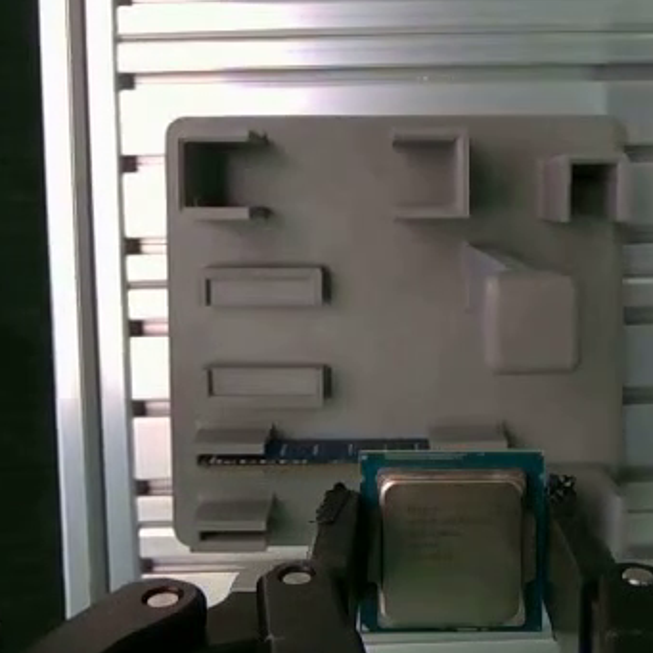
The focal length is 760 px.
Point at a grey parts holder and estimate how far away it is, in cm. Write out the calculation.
Location: (422, 282)
Endpoints: (171, 335), (621, 329)
Apparent span = sqrt((621 - 171)**2 + (335 - 329)**2) = 450 px
Actual span ~ 21.6 cm
Depth = focal length * actual span / apparent span = 760 * 21.6 / 450 = 36.5 cm
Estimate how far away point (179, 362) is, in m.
0.361
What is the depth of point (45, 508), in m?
1.224
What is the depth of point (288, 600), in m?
0.100
